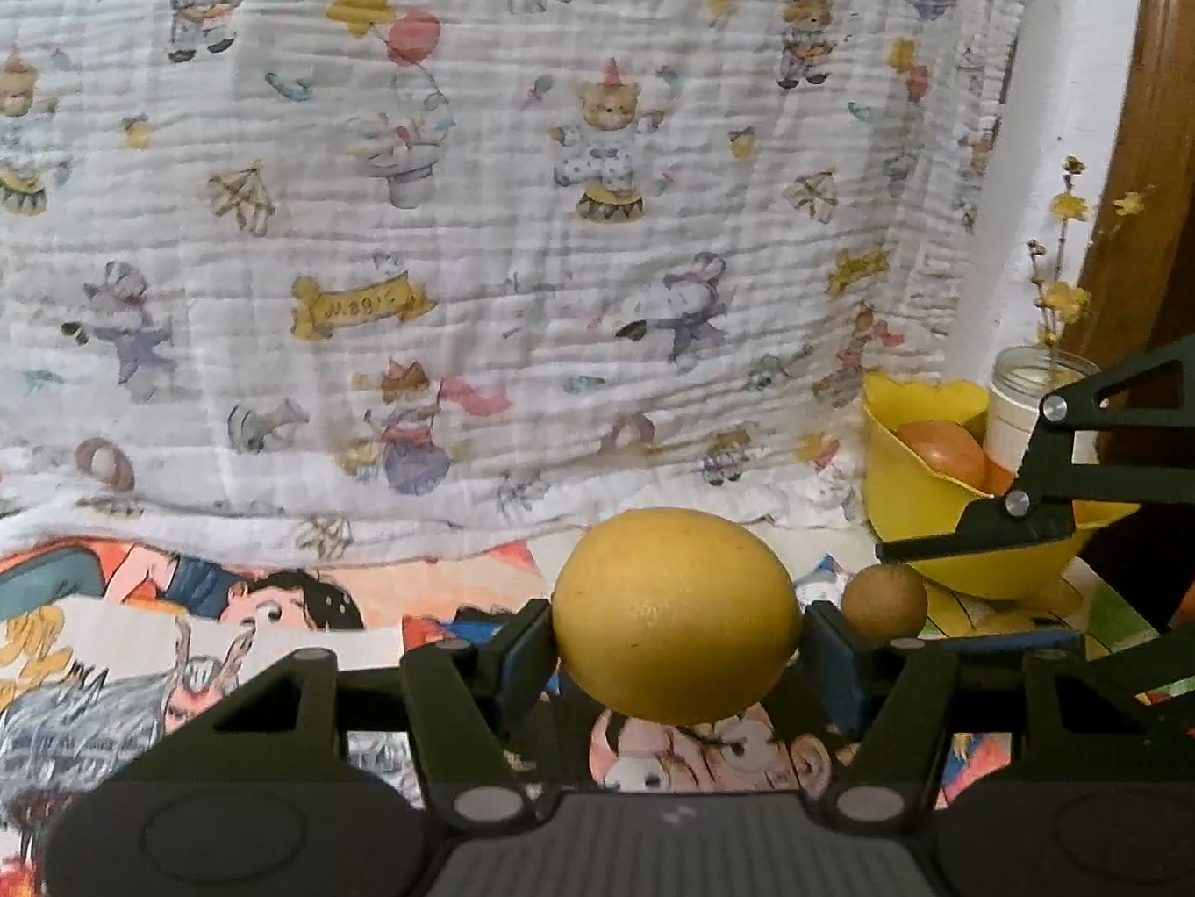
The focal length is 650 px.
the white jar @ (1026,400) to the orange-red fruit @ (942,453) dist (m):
0.064
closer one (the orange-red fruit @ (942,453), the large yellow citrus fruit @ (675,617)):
large yellow citrus fruit
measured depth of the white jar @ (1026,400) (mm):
363
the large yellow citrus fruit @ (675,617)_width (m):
0.058
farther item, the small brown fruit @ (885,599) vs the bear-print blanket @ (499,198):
bear-print blanket
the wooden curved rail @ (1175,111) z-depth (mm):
343
